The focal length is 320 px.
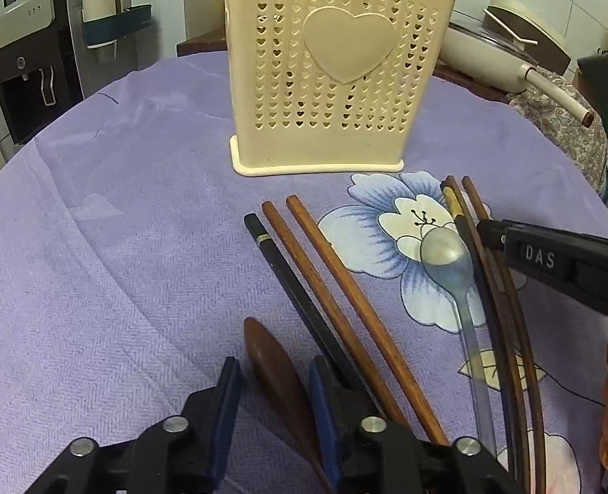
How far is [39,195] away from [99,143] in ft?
0.254

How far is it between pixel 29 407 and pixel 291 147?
0.708 ft

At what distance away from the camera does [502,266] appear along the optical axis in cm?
17.7

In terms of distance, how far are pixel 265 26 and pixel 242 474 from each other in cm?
20.8

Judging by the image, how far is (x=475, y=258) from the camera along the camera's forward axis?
181 millimetres

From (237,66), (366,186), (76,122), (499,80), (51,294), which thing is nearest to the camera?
(51,294)

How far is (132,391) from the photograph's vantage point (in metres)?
0.108

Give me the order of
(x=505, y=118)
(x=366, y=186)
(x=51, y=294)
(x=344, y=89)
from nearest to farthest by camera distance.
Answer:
(x=51, y=294) → (x=344, y=89) → (x=366, y=186) → (x=505, y=118)

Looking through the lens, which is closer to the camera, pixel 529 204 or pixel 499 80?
pixel 529 204

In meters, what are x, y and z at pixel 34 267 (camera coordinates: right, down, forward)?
(-0.163, 0.007, 0.142)

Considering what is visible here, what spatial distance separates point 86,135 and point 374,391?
32.9 centimetres

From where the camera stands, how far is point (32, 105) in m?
0.538

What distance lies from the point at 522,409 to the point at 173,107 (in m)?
0.370

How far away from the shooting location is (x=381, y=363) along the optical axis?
0.131 metres

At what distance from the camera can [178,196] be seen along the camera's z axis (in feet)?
0.630

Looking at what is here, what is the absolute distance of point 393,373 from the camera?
12.8 cm

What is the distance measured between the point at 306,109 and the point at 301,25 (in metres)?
0.057

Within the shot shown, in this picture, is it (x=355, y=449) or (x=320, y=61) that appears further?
(x=320, y=61)

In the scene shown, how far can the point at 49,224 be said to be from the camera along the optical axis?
0.167 m

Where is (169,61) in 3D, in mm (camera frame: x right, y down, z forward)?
(-197, -294, 398)

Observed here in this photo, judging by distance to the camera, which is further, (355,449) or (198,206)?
(198,206)

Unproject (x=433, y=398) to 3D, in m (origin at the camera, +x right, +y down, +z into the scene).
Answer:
(0.059, 0.065, 0.121)

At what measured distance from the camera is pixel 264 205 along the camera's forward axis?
187 millimetres
